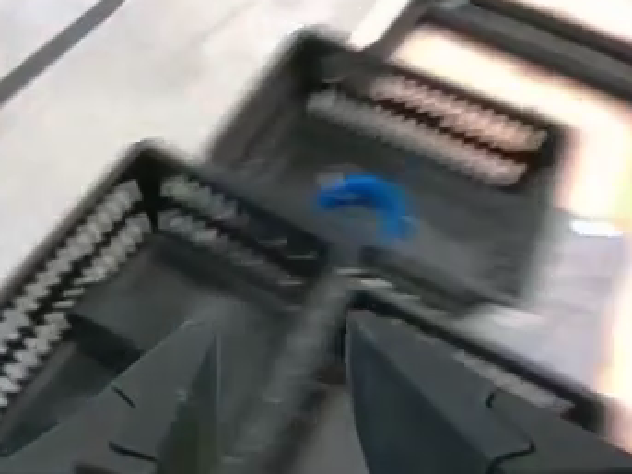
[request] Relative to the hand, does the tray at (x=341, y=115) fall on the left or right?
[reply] Easy: right.
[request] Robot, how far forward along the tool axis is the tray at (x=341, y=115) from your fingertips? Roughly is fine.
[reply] 10 in.
